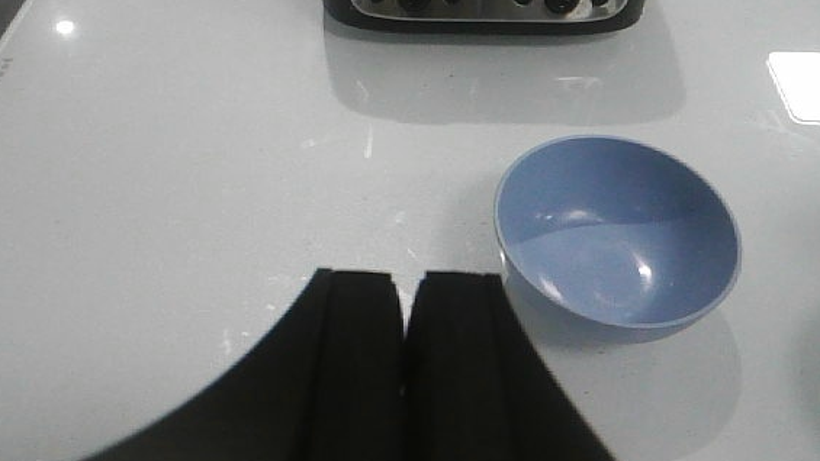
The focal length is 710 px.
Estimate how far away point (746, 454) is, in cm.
36.4
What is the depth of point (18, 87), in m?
0.549
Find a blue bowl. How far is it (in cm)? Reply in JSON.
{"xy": [616, 237], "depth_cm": 45.2}
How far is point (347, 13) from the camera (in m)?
0.573
